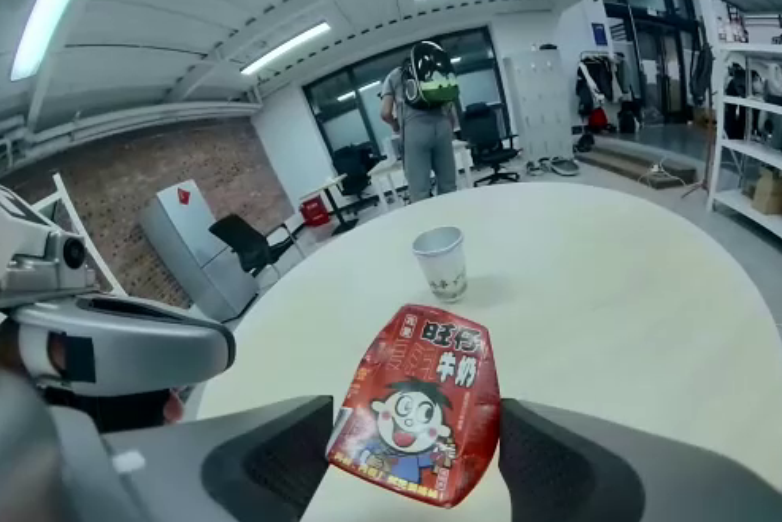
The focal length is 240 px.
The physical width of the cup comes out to 53 mm.
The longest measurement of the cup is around 103 mm.
